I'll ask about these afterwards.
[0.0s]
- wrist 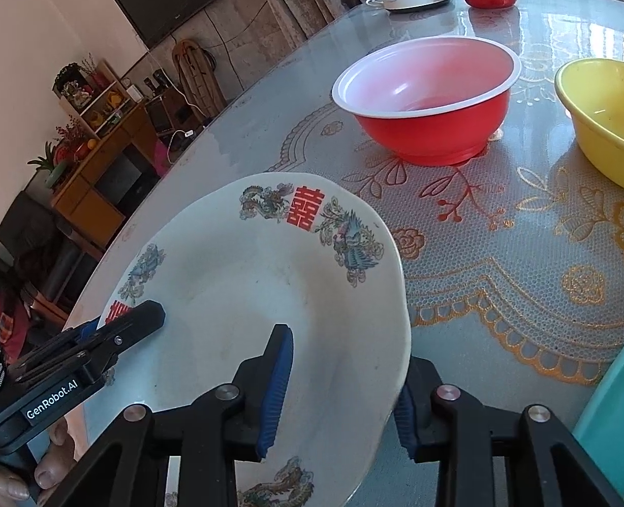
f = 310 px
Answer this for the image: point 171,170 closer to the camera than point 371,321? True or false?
false
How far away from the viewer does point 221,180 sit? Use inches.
approx. 11.2 in
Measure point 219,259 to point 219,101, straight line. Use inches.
approx. 68.6 in
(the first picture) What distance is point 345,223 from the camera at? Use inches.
approx. 5.2 in
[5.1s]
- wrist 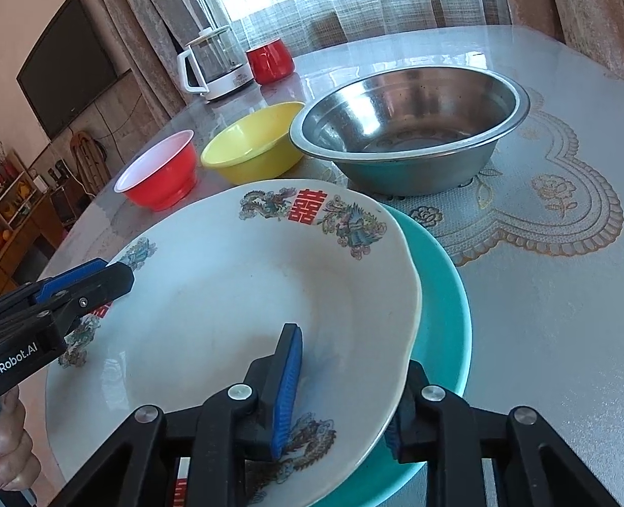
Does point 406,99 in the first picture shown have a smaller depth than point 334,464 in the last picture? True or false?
false
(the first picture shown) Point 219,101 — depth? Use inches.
approx. 63.3 in
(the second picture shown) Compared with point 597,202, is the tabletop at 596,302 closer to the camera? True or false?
true
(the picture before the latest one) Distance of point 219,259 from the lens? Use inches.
approx. 7.3 in
